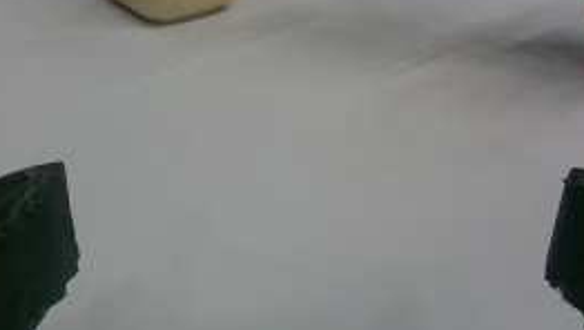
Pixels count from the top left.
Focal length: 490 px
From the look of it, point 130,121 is twenty-four centimetres from the camera.
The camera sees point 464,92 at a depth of thirty-one centimetres.
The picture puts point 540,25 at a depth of forty-two centimetres.
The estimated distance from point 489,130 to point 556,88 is nine centimetres.
